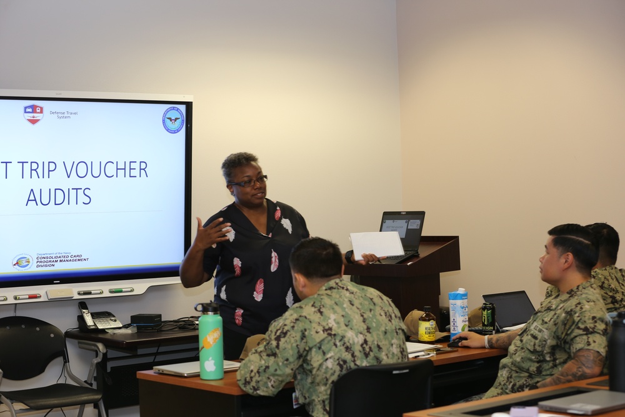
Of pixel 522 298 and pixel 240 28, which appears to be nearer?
pixel 522 298

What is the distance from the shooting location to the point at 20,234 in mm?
3885

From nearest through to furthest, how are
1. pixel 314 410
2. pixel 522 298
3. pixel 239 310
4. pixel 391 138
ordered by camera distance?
pixel 314 410, pixel 239 310, pixel 522 298, pixel 391 138

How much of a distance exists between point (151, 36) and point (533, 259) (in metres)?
2.88

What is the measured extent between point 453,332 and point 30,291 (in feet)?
7.72

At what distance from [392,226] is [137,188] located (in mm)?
1556

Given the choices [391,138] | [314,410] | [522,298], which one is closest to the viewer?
[314,410]

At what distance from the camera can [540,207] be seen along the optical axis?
4.42 metres

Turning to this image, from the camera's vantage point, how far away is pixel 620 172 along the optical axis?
397 centimetres

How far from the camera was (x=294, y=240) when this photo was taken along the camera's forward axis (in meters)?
3.31

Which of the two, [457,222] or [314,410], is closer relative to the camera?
[314,410]

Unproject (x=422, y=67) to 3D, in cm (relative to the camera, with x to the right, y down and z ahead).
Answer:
(84, -107, 525)

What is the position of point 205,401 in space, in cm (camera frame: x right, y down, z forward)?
(-38, 67, 241)

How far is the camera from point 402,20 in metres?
5.44

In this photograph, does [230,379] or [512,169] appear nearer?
[230,379]

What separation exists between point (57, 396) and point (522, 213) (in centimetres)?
303

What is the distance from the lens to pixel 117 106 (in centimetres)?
414

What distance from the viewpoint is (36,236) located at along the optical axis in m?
3.92

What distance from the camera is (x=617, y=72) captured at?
4008 mm

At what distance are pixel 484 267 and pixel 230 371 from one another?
8.79 feet

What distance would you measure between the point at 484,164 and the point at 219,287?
2.35 metres

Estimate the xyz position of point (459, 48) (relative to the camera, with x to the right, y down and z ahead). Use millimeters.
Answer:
(1062, -1155, 4965)

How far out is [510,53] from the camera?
182 inches
